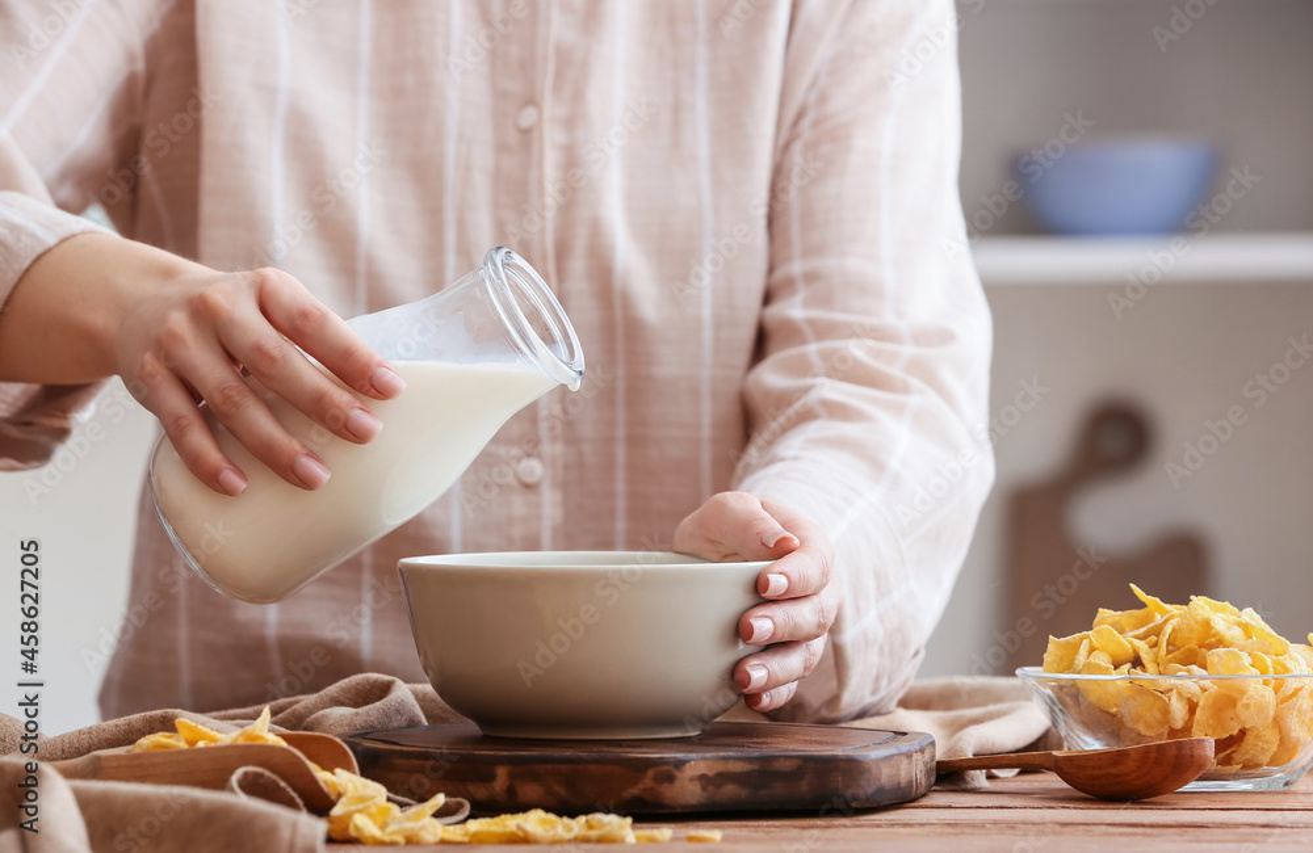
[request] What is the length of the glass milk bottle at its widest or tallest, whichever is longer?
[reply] Roughly 17.3 centimetres
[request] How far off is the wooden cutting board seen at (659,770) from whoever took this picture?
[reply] Roughly 66.2 centimetres
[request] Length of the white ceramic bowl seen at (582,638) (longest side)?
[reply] Roughly 12.8 centimetres
